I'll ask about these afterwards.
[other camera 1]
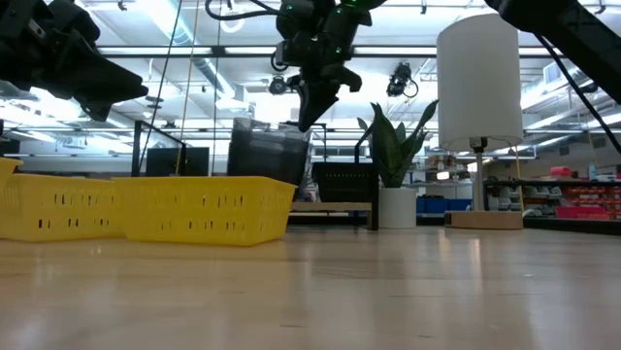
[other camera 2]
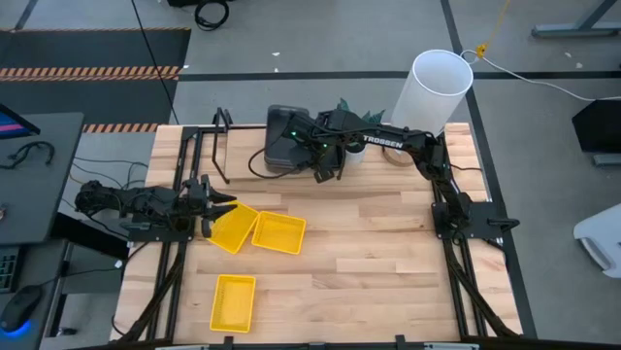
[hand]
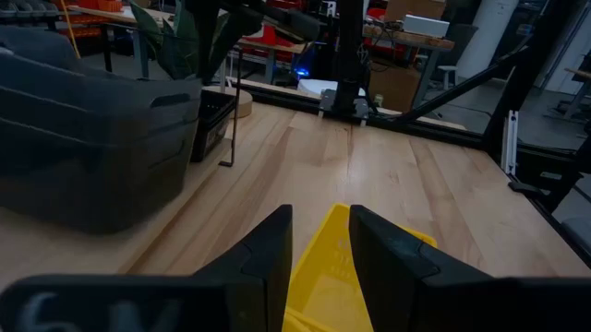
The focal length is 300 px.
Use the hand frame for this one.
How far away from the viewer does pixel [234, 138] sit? approx. 457 mm
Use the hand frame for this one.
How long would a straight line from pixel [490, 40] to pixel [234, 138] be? approx. 5223 mm
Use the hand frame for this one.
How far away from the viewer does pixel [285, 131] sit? approx. 669 mm
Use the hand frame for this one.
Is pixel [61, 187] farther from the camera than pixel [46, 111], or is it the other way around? pixel [61, 187]
